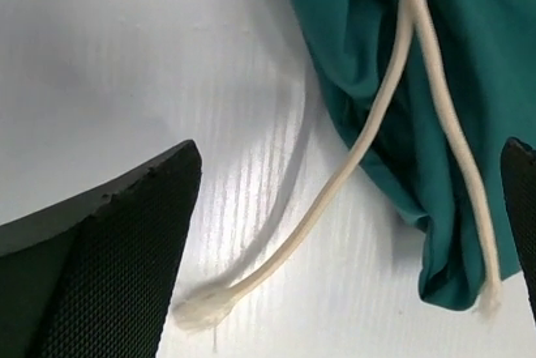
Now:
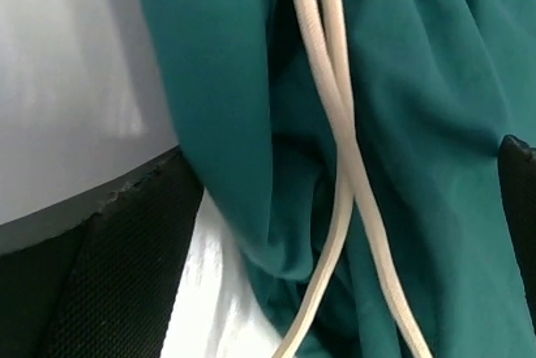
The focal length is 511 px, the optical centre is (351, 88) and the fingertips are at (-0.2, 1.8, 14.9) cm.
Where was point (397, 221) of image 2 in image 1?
[450, 50]
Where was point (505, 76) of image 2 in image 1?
out of view
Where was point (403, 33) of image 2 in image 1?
out of view
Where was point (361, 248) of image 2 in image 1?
[418, 73]
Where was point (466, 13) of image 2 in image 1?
out of view
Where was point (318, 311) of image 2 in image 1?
[379, 133]
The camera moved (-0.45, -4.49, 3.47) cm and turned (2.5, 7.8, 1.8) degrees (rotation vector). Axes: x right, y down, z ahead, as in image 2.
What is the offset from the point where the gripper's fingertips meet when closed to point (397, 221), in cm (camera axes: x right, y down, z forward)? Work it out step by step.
Same point in image 1: (450, 50)
Lens distortion: small
Corrected for the turn = (450, 50) rotated by (-2.5, -7.8, -1.8) degrees = (378, 71)
Shift in y = 71 - 221 = -150 px
Pixels from centre = 71 - 88 = -17 px
Depth = (focal length · move down - pixels from centre · move ahead) / shift = (511 · (-4.49) - (-17) · 3.47) / (-150) = (-2294.39 - (-58.99)) / (-150) = -2235.4 / (-150) = 14.9 cm
Right of the camera = (x - centre x) · depth / focal length = (397 - 351) · 14.9 / 511 = 1.3 cm
Down from the camera = (y - centre y) · depth / focal length = (221 - 88) · 14.9 / 511 = 3.9 cm
From the fingertips = (right, down, depth) - fingertips = (1.3, 3.9, 14.9) - (-0.2, 1.8, 14.9) = (1.5, 2.1, 0.0) cm
Would closing now pinch that exact spot? maybe
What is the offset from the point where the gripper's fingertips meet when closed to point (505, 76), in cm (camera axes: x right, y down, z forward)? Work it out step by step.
Same point in image 1: out of view, so can't triangulate
Estimated depth ≈ 19.0 cm
Right of the camera = (x - centre x) · depth / focal length = (505 - 351) · 19.0 / 511 = 5.7 cm
Down from the camera = (y - centre y) · depth / focal length = (76 - 88) · 19.0 / 511 = -0.4 cm
From the fingertips = (right, down, depth) - fingertips = (5.7, -0.4, 19.0) - (-0.2, 1.8, 14.9) = (5.9, -2.2, 4.1) cm
Would closing now pinch that exact spot? no
